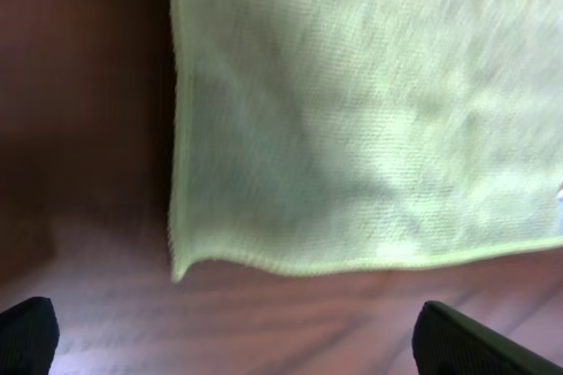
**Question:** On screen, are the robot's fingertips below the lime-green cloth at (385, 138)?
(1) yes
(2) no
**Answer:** 1

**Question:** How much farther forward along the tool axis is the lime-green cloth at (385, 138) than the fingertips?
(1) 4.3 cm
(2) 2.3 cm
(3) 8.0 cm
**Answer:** 3

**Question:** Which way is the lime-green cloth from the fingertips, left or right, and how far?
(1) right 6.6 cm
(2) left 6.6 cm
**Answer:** 1

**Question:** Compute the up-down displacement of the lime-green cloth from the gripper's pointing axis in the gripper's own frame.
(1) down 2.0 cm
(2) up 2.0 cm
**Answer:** 2

